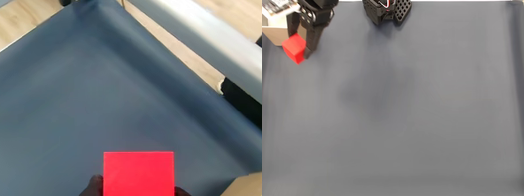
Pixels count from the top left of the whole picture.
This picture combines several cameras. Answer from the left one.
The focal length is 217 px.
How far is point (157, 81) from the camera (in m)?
0.29
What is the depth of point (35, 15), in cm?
128.3
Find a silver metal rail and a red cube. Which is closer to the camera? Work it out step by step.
Silver metal rail: pixel (206, 28), depth ≈ 20.9 cm
Red cube: pixel (138, 188), depth ≈ 11.9 cm
Compare the depths: 11.9 < 20.9
Closer to the camera: red cube
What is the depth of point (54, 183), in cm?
24.7
